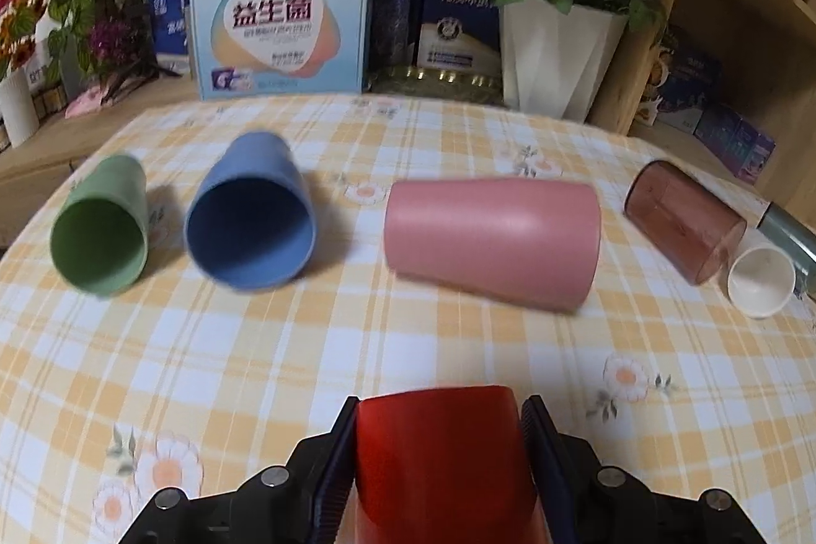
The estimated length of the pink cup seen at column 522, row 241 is 103 millimetres.
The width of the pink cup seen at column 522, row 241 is 59 millimetres.
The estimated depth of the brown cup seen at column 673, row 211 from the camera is 249 millimetres.
